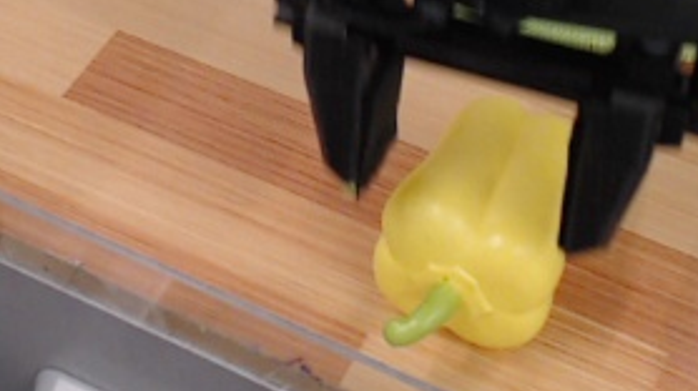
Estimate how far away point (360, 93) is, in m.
0.342
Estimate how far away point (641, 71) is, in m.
0.321
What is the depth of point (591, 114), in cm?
32.1
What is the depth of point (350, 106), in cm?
34.6
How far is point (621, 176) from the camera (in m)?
0.327
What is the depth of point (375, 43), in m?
0.343
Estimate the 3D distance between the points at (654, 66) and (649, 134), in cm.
1.4
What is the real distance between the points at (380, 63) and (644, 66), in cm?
6.3
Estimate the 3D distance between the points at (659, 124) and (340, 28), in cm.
7.2
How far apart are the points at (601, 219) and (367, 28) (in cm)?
6.6
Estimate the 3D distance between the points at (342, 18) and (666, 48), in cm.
7.0
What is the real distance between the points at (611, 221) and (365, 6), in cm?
7.2
